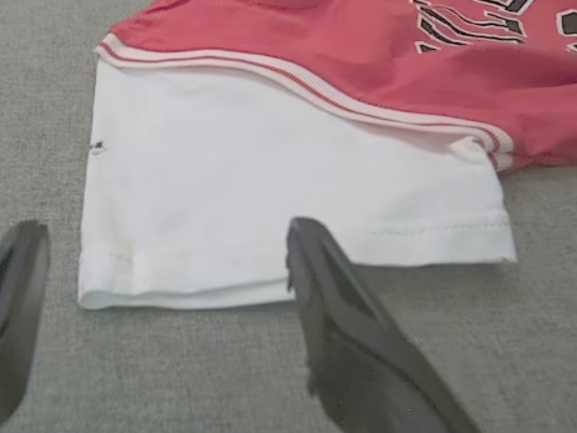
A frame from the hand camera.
Pick the nearer of the spot at pixel (546, 275) and the spot at pixel (472, 64).
The spot at pixel (546, 275)

Is it the spot at pixel (62, 429) or the spot at pixel (348, 393) that's closer to the camera?
The spot at pixel (348, 393)

What is the depth value of the spot at pixel (318, 90)?
~23.9cm

what is distance of the spot at pixel (227, 411) to the camera
~14.8cm

If I'm looking through this camera, how far away is the spot at pixel (205, 49)?
~25.1cm

Length of the straight line joining the spot at pixel (227, 411) and the spot at pixel (318, 90)?
~13.4cm

